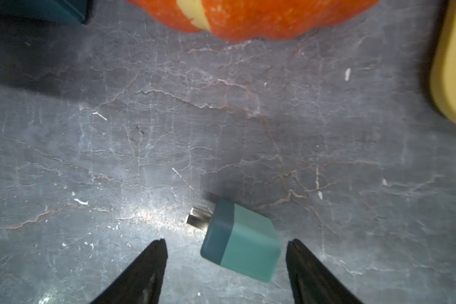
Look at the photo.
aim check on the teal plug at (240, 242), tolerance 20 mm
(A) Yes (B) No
A
